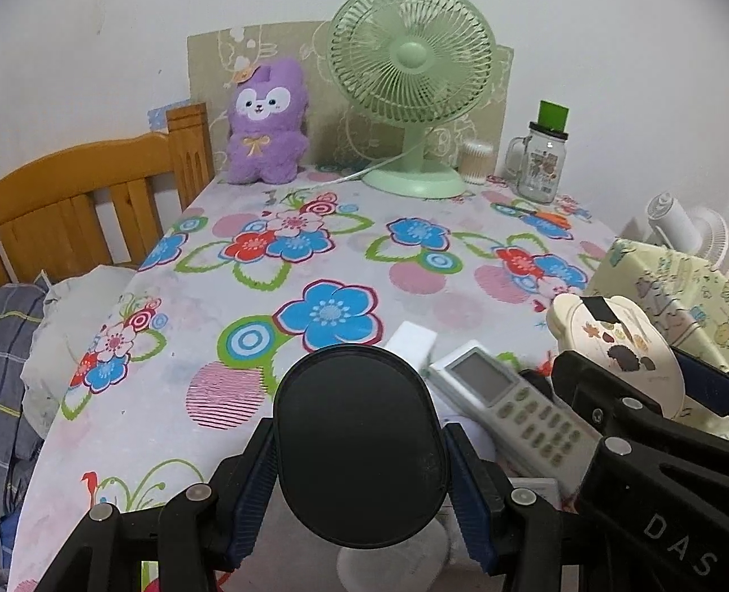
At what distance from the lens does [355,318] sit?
27.3cm

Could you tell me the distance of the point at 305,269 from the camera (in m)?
0.327

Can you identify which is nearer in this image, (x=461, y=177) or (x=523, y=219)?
(x=523, y=219)

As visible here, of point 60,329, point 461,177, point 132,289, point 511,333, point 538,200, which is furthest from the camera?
point 461,177

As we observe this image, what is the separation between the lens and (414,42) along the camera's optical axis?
0.331 metres

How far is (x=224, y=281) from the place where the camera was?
307 millimetres

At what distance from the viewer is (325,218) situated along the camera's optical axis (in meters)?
0.423

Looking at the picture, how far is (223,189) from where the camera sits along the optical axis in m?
0.515

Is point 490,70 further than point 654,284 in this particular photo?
Yes

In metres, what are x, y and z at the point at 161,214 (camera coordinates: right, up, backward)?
(-0.423, 0.184, -0.630)

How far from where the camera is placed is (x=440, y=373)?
0.209 metres

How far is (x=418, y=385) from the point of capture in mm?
119

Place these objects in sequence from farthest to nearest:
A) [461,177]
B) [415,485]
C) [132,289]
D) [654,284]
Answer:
[461,177] > [132,289] > [654,284] > [415,485]

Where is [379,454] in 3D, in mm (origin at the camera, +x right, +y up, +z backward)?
(5, -51, -103)

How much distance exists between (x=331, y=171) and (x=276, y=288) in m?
0.361

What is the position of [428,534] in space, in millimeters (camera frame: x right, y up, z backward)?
(30, -106, -127)

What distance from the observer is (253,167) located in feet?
1.674

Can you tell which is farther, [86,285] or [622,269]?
[86,285]

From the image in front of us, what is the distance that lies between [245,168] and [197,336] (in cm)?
35.9

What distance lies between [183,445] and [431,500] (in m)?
0.155

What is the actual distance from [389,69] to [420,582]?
0.475 metres

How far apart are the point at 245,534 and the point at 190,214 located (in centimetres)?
46.8

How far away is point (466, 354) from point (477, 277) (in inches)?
5.23
